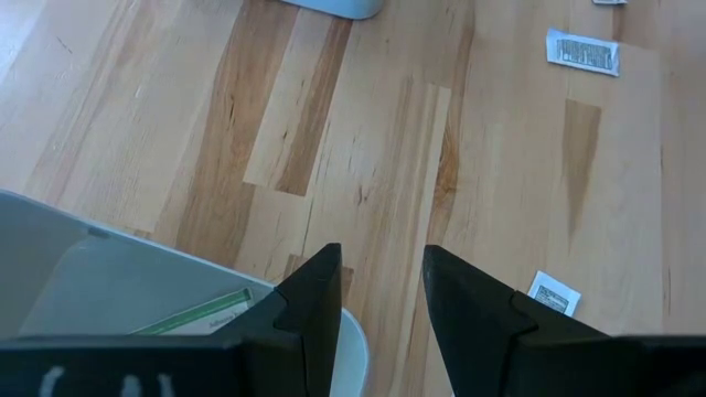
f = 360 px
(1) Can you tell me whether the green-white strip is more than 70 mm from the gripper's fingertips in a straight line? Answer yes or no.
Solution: Yes.
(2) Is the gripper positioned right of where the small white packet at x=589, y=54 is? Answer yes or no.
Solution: No.
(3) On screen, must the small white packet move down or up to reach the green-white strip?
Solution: Down.
